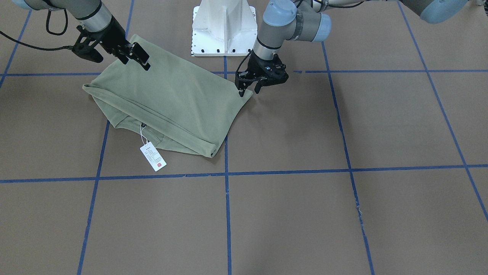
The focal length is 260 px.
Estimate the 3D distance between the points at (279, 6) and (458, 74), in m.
0.88
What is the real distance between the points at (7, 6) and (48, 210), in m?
0.90
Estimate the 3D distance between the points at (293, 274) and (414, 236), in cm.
38.2
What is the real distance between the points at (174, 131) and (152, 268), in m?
0.41
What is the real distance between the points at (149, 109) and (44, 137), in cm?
34.1
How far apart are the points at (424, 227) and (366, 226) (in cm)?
17.8
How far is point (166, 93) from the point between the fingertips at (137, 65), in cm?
14.1
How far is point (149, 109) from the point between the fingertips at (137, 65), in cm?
15.2
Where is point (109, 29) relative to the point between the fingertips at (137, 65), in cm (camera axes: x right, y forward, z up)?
-0.4, -16.1, 4.7
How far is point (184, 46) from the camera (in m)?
1.05
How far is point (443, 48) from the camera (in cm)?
111.1
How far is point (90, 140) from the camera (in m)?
0.86
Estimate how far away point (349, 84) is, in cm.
100.7
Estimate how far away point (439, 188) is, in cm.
84.6
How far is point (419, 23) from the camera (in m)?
1.15
